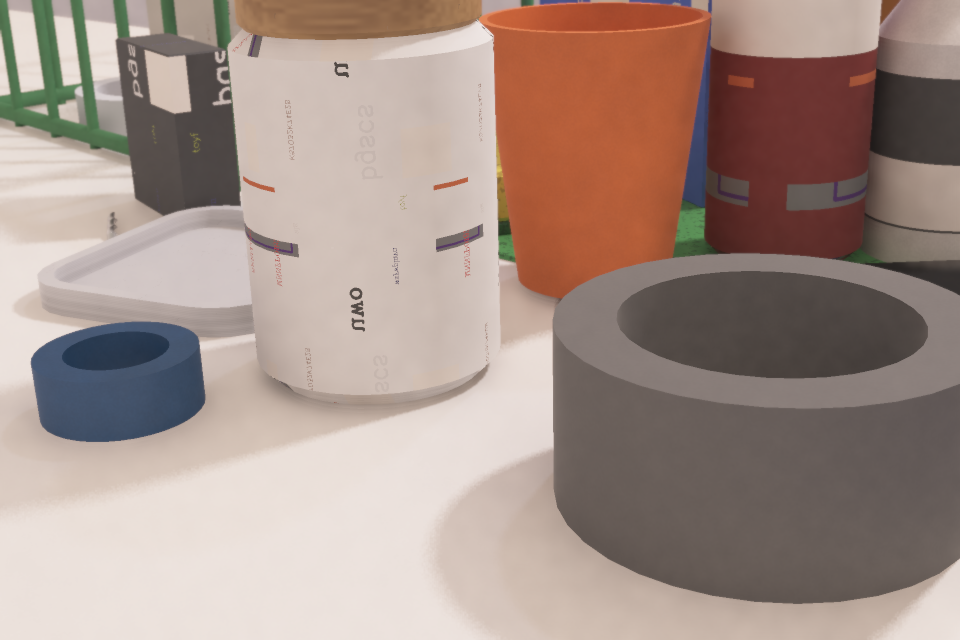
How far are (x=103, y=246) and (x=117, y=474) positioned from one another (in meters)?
0.190

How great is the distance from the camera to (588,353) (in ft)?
0.998

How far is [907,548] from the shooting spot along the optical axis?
0.289 metres

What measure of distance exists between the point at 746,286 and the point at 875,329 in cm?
3.7

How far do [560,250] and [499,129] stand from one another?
4.9 cm

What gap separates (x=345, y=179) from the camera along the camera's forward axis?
36.6cm

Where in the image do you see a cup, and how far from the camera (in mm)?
(594, 133), 443 mm

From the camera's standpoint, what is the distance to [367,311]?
38.0 centimetres

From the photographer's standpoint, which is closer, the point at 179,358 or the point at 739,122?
the point at 179,358

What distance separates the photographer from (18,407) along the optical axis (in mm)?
403

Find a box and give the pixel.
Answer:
[178,122]

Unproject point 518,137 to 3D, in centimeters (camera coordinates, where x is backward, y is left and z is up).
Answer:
(-45.8, -1.4, 6.5)

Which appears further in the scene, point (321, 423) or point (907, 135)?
point (907, 135)

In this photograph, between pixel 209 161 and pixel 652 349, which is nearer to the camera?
pixel 652 349

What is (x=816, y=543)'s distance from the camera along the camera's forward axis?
283 mm

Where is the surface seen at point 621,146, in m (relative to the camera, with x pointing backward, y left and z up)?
(-0.446, -0.049, 0.060)

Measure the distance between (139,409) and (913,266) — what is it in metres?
0.281

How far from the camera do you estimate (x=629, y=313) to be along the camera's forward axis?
34.2 cm

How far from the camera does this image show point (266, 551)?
0.317 meters
